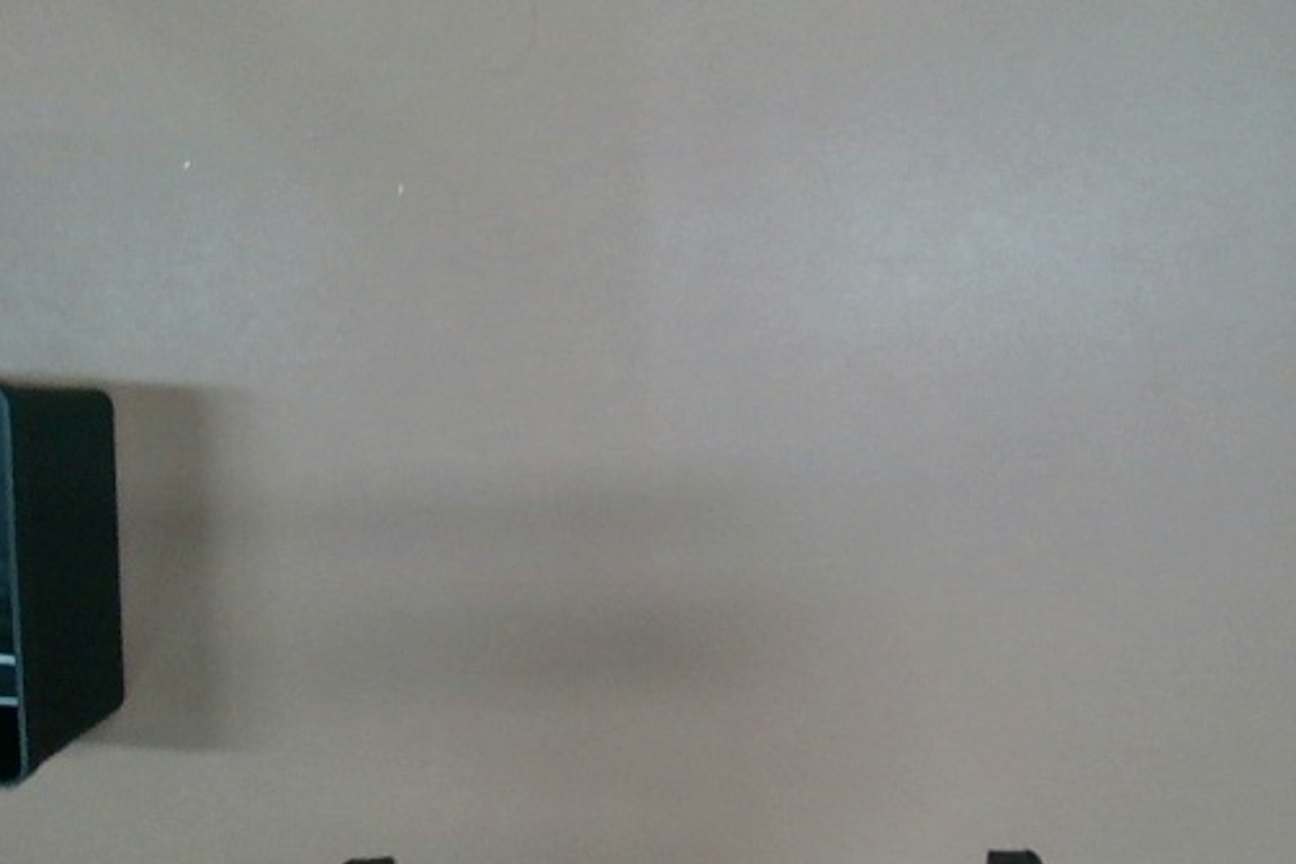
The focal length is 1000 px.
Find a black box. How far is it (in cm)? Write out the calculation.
Location: (24, 510)
Endpoints: (26, 775), (27, 387)
Apparent span = sqrt((27 - 26)^2 + (775 - 387)^2) = 388 px
Actual span ≈ 22.9 cm
Distance from the camera = focal length * actual span / apparent span = 1000 * 22.9 / 388 = 59.0 cm
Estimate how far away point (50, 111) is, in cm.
62.7
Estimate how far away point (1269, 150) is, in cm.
60.2
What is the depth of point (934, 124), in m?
0.608
